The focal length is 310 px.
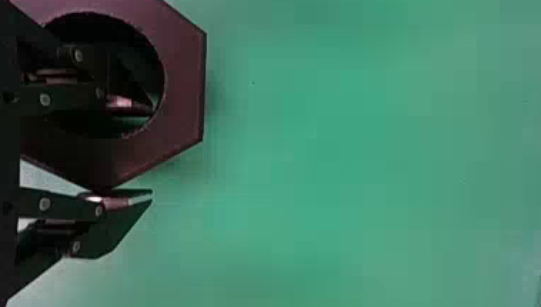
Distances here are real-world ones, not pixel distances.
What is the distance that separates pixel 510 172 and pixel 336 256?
0.227 metres

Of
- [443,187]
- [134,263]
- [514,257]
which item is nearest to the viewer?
[134,263]

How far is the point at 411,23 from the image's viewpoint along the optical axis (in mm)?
294

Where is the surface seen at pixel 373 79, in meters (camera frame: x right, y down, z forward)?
(0.098, -0.071, 0.291)

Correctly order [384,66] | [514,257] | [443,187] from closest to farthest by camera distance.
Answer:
[384,66] → [443,187] → [514,257]

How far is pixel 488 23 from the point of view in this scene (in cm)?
31.3

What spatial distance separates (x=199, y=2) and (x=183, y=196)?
162 millimetres

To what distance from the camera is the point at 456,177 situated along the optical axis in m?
0.324

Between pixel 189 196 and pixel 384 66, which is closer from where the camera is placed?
pixel 189 196

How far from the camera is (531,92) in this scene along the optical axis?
0.335 metres

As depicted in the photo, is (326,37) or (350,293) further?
(350,293)

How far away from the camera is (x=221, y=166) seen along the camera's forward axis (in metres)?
0.269

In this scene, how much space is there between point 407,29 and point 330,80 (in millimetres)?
95

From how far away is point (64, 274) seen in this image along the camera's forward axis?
25.5cm

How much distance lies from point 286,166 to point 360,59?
0.401 ft

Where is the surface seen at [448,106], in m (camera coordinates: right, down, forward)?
(0.185, -0.049, 0.313)

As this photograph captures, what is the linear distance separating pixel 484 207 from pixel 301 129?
23.4 cm

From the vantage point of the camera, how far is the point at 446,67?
307 millimetres

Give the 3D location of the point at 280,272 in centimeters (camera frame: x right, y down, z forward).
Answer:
(1.0, 11.2, 29.1)

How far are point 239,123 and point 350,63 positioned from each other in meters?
0.118

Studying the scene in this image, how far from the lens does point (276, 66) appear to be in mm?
271

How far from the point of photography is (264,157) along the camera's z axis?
0.908ft

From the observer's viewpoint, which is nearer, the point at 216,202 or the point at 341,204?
the point at 216,202
